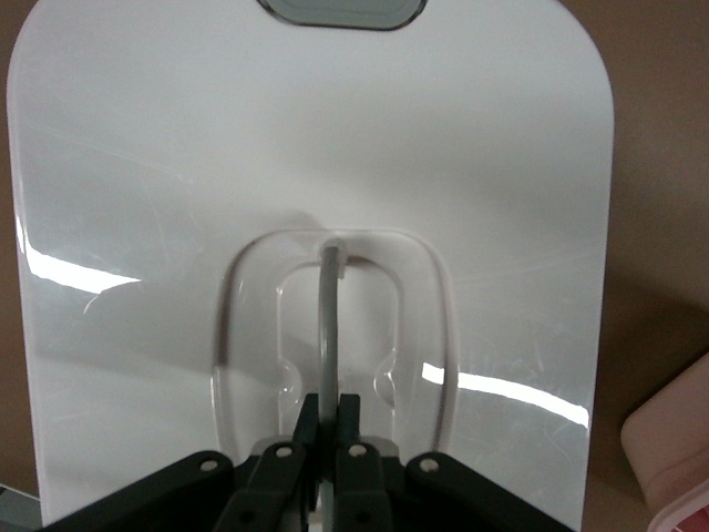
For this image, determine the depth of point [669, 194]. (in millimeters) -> 394 mm
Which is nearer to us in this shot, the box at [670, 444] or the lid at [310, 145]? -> the lid
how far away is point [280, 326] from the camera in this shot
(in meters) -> 0.168 m
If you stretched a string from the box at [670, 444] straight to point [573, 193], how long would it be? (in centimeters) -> 39.9 cm
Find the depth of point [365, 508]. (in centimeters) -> 8.8 cm
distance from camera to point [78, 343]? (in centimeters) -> 16.2 cm
